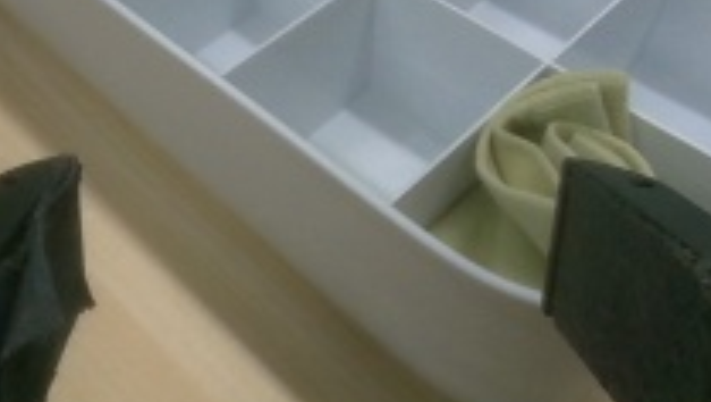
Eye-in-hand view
How far off is the point at <8, 376> from whoever took this picture? Tell me briefly. Roughly 6.9 cm from the viewpoint.
What is the distance between the point at <498, 15> and the point at <399, 362>, measured point to point? Tell me briefly. roughly 15.0 cm
Camera distance of the point at <73, 373>? Answer in a sentence. The depth is 21.1 cm.
What is the distance between the camera and the point at <399, 362>? Tell me briefly. Roughly 21.8 cm from the viewpoint.
how about the point at <39, 137>, is it farther than 11 cm from the camera
True or false? True.
How do the point at <498, 15> and the point at <535, 366> compare, which is closer to the camera? Tell me briefly. the point at <535, 366>
How much distance separates the camera from the point at <246, 42>? Tell me briefly. Somewhere near 28.5 cm.
How far apart are the point at <8, 376> and the point at <246, 42> in real space, point to point? Tell me briefly. approx 23.0 cm
